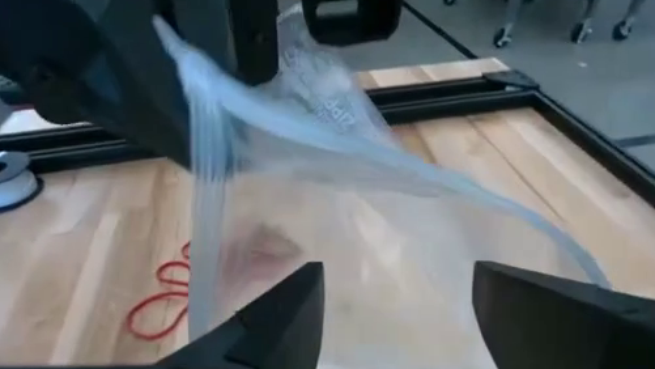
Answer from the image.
**Is it more than 1m from the camera to pixel (509, 3)?**
yep

**What's the range from the camera to pixel (430, 348) in metres? Round it. Answer in a sentence.**
It's 0.29m away.

**How far from pixel (509, 3) is pixel (520, 143) in metres? Round it. Tell me briefly.**
Roughly 2.82m in a straight line.

**Looking at this photo, is pixel (520, 143) farther from the camera than pixel (382, 316)?**
yep

**camera to pixel (443, 233) distance pls
Give it in metres. Round it. Tell me briefly.**
Roughly 0.38m.

**So how far away from us is pixel (209, 187) in this picture in metres? Round it. Answer in a sentence.**
I'd say 0.08m.

**depth of pixel (273, 12)
Give it in metres. Round it. Tell me briefly.**
0.13m, roughly.

